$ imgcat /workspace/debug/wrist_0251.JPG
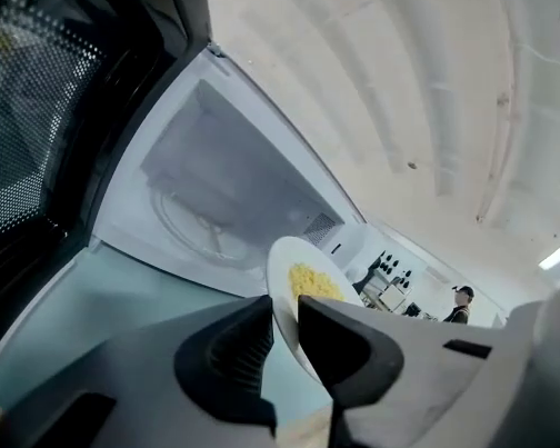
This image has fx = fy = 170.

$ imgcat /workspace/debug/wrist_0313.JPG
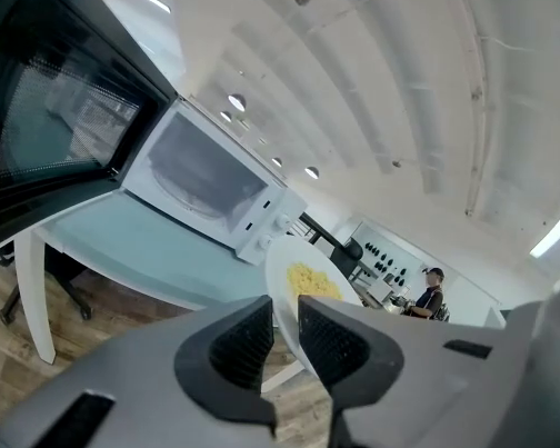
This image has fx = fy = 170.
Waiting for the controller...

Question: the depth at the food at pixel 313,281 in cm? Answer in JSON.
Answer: {"estimate_cm": 15.5}

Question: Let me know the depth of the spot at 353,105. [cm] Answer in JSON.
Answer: {"estimate_cm": 298.9}

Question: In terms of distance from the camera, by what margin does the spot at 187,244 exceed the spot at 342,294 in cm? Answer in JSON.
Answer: {"estimate_cm": 20.0}

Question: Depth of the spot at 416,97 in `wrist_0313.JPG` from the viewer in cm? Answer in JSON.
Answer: {"estimate_cm": 188.5}

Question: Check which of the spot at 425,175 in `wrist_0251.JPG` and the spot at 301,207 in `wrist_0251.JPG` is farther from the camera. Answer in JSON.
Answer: {"estimate": "spot at 425,175 in `wrist_0251.JPG`"}

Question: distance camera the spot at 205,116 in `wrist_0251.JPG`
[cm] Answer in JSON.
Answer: {"estimate_cm": 32.2}

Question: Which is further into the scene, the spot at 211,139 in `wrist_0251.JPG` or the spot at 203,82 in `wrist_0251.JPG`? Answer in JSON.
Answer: {"estimate": "spot at 211,139 in `wrist_0251.JPG`"}

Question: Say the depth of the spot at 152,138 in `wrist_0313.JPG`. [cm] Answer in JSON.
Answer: {"estimate_cm": 28.0}

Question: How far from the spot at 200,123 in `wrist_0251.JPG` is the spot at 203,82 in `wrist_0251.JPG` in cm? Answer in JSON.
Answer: {"estimate_cm": 26.4}

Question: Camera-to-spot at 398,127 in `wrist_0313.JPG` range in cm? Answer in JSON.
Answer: {"estimate_cm": 270.5}

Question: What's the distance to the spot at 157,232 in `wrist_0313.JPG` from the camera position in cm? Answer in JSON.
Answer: {"estimate_cm": 31.2}

